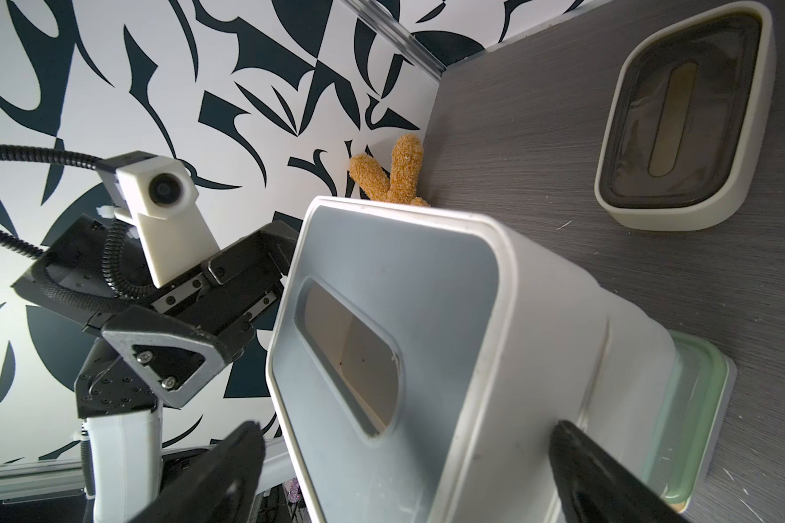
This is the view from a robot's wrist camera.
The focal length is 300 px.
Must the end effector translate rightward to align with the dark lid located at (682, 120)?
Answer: yes
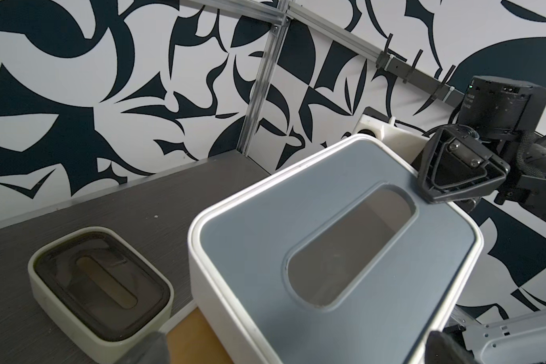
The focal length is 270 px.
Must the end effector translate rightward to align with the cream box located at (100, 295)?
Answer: no
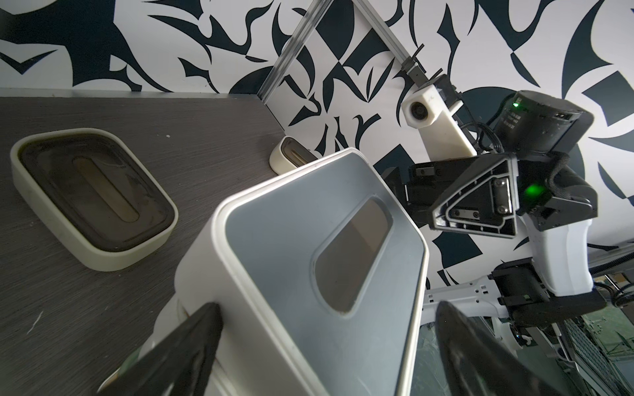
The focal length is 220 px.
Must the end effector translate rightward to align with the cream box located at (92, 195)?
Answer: no
